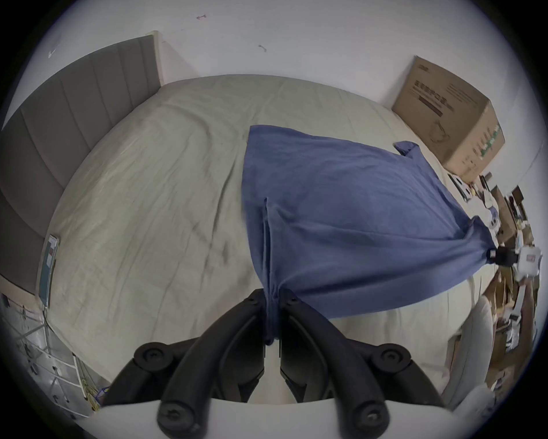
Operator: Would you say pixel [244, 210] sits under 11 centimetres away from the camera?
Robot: nope
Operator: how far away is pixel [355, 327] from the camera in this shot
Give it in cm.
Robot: 16.0
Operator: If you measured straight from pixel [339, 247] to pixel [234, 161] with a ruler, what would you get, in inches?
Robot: 8.5
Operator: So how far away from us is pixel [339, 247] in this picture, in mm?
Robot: 196
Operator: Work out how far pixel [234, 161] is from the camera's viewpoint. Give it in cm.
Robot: 27.0
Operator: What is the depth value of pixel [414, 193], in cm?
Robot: 27.9
